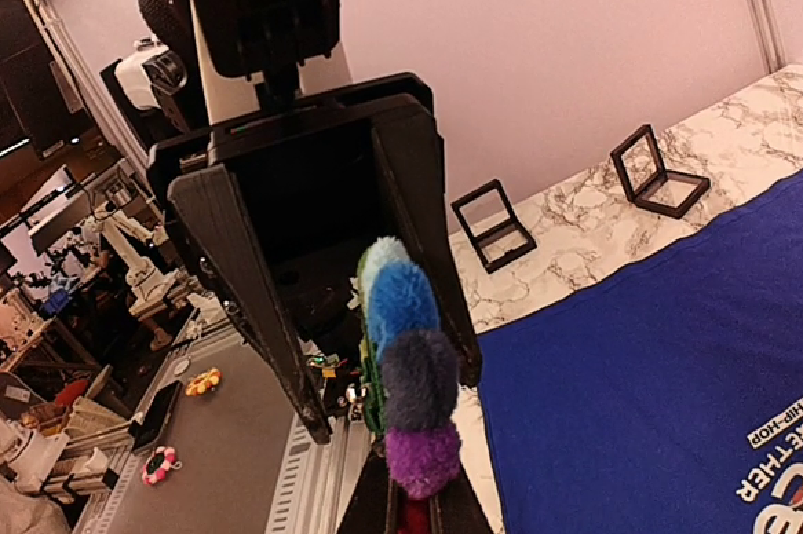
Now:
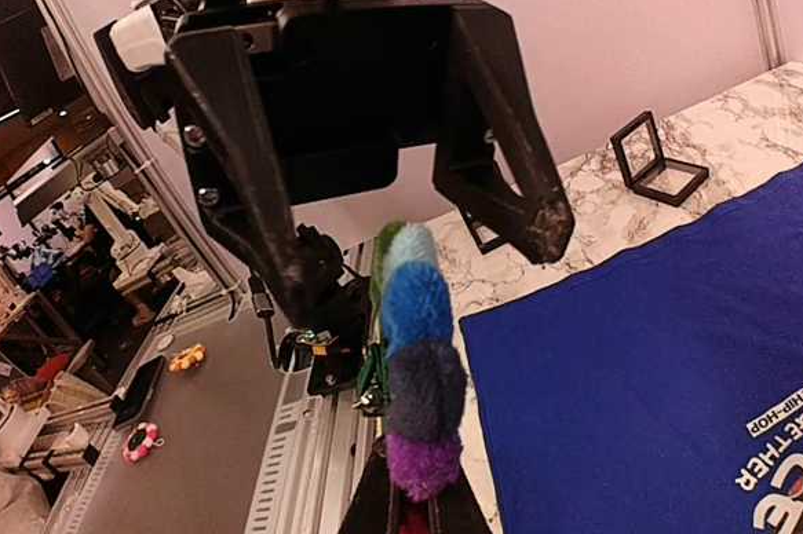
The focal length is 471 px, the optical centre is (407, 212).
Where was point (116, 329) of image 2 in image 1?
[134, 353]
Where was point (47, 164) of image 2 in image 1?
[60, 191]
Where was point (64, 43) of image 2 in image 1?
[72, 77]
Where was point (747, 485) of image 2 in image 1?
[748, 496]
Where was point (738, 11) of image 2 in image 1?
[736, 17]
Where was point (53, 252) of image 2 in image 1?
[69, 280]
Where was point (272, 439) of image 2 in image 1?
[286, 460]
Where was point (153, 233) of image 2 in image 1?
[168, 258]
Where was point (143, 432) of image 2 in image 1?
[162, 456]
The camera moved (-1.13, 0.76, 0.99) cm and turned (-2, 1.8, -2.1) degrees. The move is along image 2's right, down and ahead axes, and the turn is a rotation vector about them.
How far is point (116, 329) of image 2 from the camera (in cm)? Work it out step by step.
Same point in image 1: (134, 353)
Lens distortion: too large to triangulate
Depth by eye ≈ 315.4 cm
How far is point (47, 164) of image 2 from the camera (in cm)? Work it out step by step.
Same point in image 1: (60, 191)
Lens distortion: too large to triangulate
Depth by eye ≈ 332.8 cm
